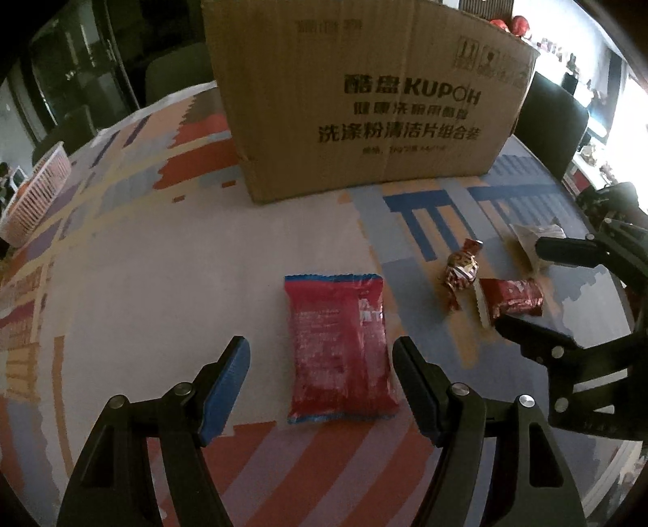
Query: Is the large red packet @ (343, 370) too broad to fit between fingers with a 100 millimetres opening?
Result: No.
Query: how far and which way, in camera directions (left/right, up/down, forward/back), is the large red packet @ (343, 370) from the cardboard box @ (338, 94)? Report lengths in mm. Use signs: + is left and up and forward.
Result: [-1, -147, -1]
